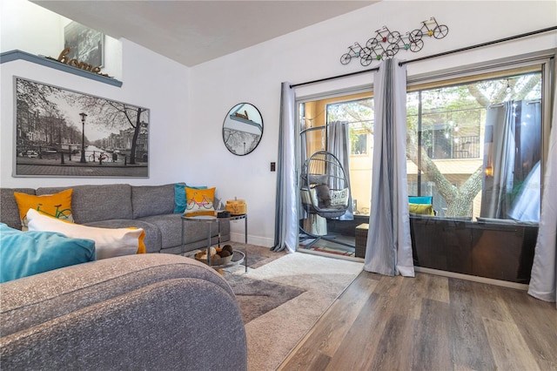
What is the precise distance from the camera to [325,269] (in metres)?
2.67

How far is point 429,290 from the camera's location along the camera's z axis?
2168 mm

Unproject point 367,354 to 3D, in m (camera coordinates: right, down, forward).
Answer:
(0.48, 0.91, 1.39)

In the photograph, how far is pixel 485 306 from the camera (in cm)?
188

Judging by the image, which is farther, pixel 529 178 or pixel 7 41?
pixel 7 41

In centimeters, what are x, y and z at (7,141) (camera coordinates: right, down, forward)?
(-263, -43, 250)

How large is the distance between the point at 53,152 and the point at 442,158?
408 centimetres

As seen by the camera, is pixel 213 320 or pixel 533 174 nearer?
pixel 213 320

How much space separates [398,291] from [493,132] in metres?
1.68

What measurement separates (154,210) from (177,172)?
37.0 inches

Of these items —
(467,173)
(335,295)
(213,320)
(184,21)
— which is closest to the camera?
(213,320)

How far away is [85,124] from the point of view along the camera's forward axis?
305 cm

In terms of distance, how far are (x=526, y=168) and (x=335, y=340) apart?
219cm

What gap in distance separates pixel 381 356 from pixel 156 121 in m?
3.88

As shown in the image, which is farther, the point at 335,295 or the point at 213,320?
the point at 335,295

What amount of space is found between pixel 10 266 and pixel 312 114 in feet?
11.2

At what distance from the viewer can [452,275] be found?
2.45m

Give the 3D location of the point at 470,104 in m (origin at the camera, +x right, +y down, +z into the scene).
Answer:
(1.82, -0.76, 2.44)

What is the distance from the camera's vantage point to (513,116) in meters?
2.26

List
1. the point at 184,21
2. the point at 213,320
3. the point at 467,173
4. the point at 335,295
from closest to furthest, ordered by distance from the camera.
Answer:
the point at 213,320 → the point at 335,295 → the point at 467,173 → the point at 184,21

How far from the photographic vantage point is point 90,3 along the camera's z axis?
2.73 metres

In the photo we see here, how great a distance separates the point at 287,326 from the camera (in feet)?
5.37

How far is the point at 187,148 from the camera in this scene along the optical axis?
430cm
